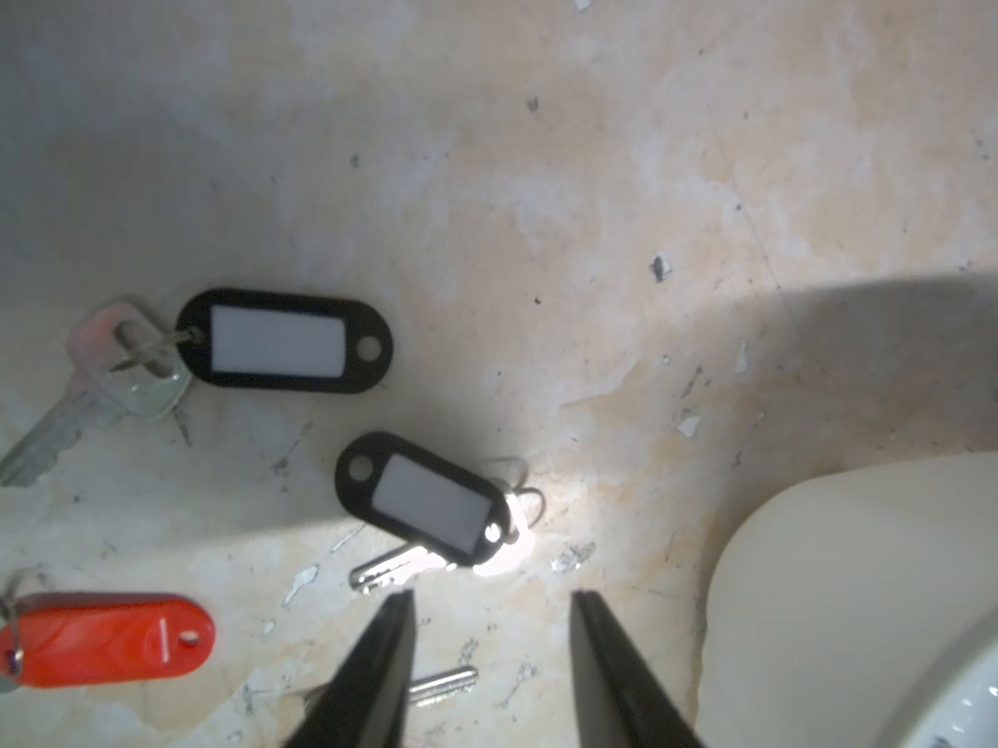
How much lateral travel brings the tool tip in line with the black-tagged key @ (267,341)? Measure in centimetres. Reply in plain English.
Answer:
5.9cm left to line up with the black-tagged key @ (267,341).
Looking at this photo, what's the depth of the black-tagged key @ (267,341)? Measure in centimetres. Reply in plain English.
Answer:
It's about 10.3cm away.
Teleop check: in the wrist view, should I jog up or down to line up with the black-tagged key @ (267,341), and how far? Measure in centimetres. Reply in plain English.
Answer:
That's 4.8cm up, gripper frame.
